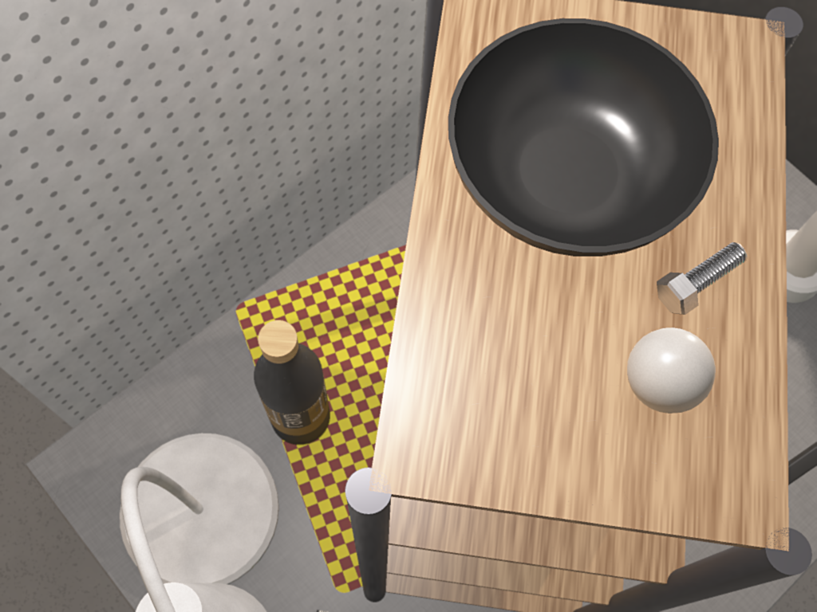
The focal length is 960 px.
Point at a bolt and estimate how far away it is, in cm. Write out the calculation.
Position in the image: (697, 279)
Edges: (663, 303), (744, 249)
Apparent size = √((744 - 663)² + (303 - 249)²) = 97 px
Actual size ≈ 4.9 cm
Depth = focal length · actual size / apparent size = 960 · 4.9 / 97 = 48.5 cm
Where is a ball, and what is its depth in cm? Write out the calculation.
Position in the image: (671, 370)
Edges: (627, 370), (715, 370)
Apparent size = 715 - 627 = 88 px
Actual size ≈ 3.9 cm
Depth = focal length · actual size / apparent size = 960 · 3.9 / 88 = 42.5 cm
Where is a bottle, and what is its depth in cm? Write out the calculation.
Position in the image: (291, 385)
Edges: (256, 389), (323, 376)
Apparent size = √((323 - 256)² + (389 - 376)²) = 68 px
Actual size ≈ 5.8 cm
Depth = focal length · actual size / apparent size = 960 · 5.8 / 68 = 81.9 cm
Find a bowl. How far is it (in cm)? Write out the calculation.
Position in the image: (582, 137)
Edges: (448, 137), (718, 137)
Apparent size = 718 - 448 = 270 px
Actual size ≈ 13.2 cm
Depth = focal length · actual size / apparent size = 960 · 13.2 / 270 = 46.9 cm
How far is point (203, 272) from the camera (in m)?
1.722
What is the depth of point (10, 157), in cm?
114.1
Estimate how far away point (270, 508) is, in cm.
91.3
